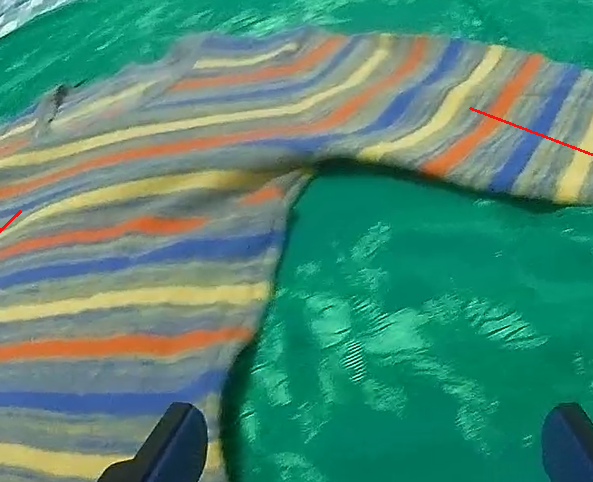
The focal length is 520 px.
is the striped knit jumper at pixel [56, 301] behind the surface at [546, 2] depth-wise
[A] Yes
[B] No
B

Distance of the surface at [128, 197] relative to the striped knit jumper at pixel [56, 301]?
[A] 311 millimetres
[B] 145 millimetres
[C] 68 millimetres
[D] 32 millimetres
C

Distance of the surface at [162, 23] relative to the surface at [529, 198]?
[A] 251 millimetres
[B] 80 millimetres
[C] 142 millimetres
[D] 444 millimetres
D

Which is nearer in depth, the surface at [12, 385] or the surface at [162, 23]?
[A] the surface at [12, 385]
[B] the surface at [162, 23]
A

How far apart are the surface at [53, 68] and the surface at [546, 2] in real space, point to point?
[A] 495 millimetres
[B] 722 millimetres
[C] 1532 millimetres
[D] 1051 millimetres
A

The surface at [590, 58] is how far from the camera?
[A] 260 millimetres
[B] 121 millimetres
A

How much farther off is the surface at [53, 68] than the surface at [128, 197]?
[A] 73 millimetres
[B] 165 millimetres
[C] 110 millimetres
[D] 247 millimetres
D

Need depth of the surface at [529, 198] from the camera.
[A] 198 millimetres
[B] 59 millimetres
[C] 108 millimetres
A

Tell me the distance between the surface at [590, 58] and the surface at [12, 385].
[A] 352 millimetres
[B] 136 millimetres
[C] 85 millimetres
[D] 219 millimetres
A

